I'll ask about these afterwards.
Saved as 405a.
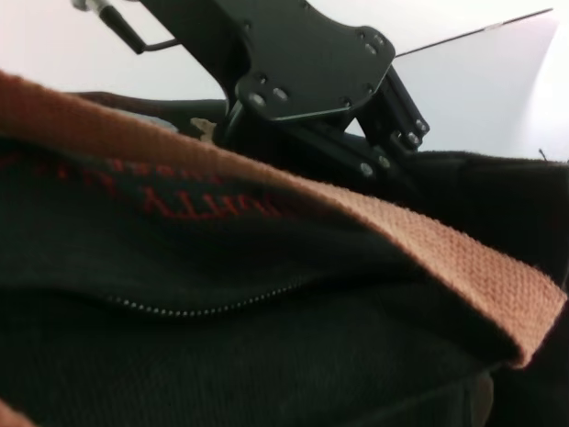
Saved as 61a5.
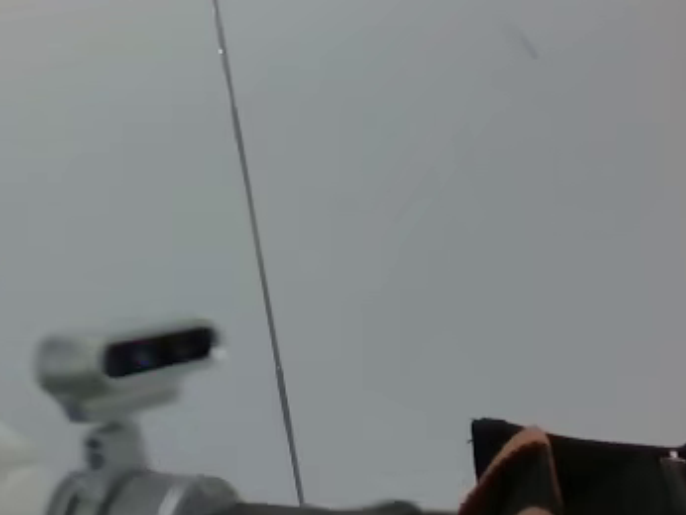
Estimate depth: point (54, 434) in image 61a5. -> Approx. 101.4 centimetres
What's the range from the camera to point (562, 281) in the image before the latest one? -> Approx. 13.9 centimetres
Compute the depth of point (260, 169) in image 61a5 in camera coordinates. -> Approx. 107.6 centimetres
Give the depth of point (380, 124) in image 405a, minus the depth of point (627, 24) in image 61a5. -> -99.5 centimetres
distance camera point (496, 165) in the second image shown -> Approx. 113.7 centimetres
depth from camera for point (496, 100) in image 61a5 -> Approx. 114.1 centimetres
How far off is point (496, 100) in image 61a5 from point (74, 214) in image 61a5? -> Approx. 40.9 centimetres
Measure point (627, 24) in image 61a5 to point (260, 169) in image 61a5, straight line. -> Approx. 39.1 centimetres
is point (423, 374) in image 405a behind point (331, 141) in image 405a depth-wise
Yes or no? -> No
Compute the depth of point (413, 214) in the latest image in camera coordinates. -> Approx. 111.1 centimetres
